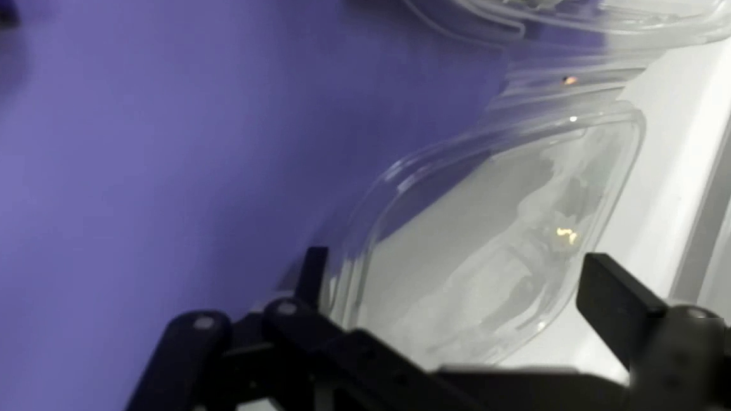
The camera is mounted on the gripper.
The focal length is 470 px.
- Which is closer to where the photo was taken from, pixel 633,169 or pixel 225,106?
- pixel 225,106
- Which is closer to where the photo was taken from, pixel 539,165 or pixel 29,214?
- pixel 29,214
- Which is closer to where the photo was taken from, pixel 486,217 or pixel 408,6?
- pixel 408,6
- From where this photo was taken, how far away is pixel 40,6?
- around 110 mm
